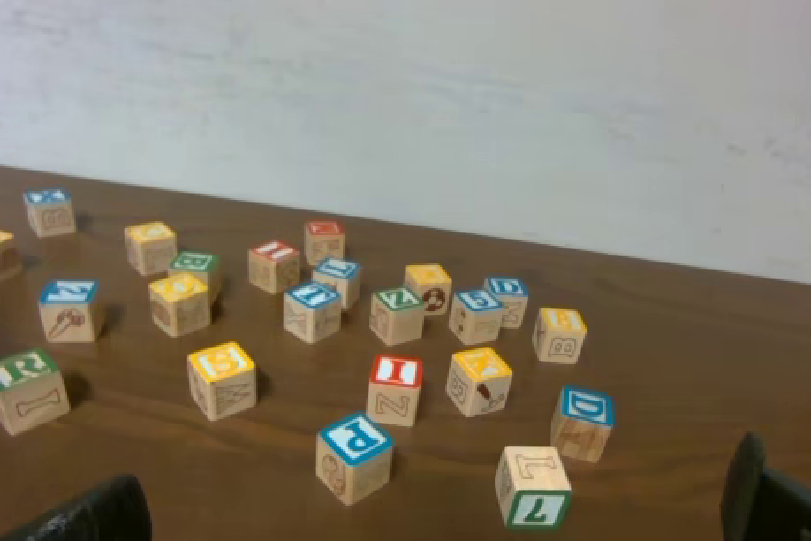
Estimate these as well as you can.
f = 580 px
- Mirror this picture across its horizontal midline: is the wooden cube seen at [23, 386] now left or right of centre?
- Left.
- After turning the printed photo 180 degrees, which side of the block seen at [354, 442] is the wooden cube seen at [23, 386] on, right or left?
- Right.
